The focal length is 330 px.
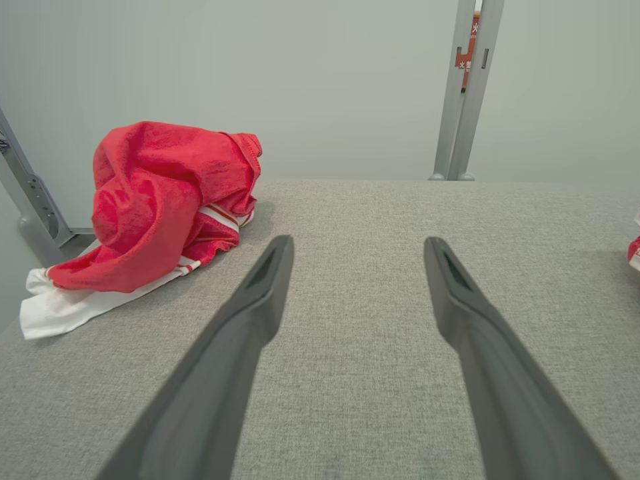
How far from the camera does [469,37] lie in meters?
0.561

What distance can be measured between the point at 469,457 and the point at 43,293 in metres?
0.344

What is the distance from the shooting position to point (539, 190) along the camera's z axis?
398mm

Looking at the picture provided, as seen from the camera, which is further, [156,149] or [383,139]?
[383,139]

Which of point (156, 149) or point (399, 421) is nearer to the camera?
point (399, 421)

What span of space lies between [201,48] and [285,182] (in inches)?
14.80

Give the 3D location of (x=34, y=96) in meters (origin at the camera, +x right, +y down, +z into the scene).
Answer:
(-0.602, -0.303, 0.700)

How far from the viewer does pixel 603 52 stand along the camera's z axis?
540 millimetres

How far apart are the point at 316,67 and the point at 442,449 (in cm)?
63.8

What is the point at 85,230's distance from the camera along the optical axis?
0.905 meters

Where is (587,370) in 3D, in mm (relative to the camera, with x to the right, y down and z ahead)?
(174, 86, 196)

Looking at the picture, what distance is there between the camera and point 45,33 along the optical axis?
624mm

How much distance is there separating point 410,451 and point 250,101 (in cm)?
66.5

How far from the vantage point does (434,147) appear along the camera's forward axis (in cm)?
68.8

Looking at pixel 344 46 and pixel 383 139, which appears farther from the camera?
pixel 383 139

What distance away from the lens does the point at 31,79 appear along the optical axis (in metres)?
0.679

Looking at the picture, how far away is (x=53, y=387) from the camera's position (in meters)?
0.227
